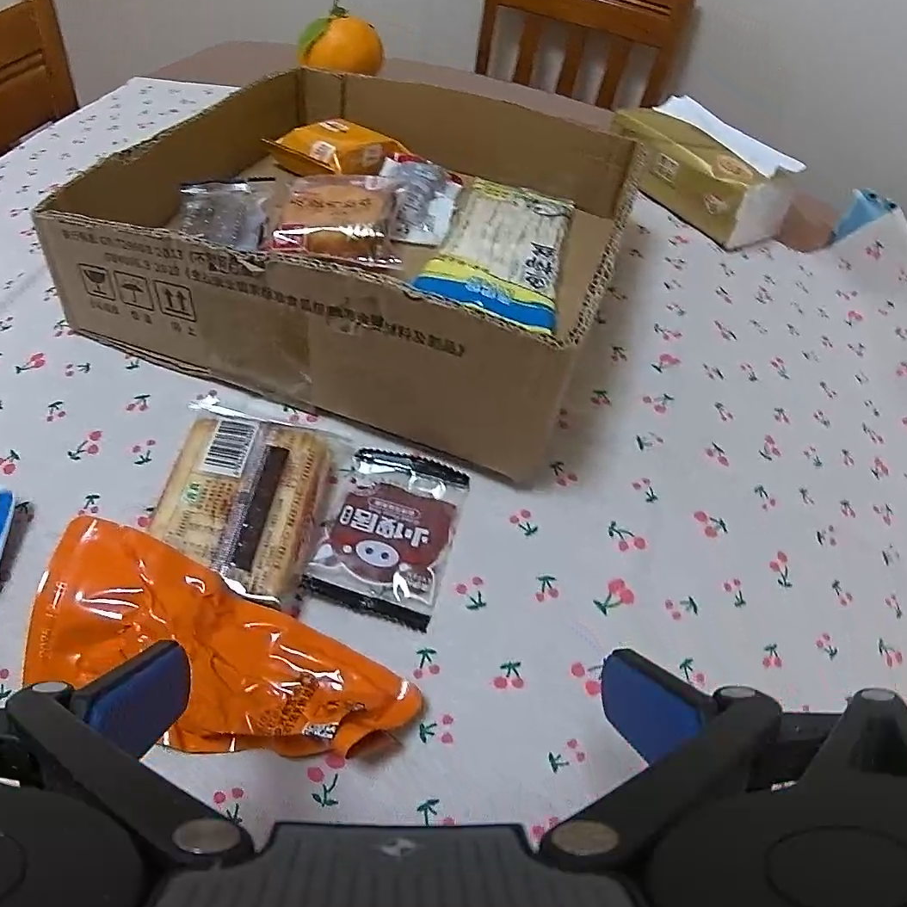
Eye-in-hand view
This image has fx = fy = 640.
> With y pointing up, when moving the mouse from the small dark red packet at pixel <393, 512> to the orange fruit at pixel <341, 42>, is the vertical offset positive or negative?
Positive.
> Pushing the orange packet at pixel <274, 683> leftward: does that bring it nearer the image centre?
No.
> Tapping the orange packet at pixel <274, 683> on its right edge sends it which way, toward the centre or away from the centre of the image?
Away from the centre.
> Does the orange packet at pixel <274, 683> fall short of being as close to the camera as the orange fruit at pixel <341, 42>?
No.
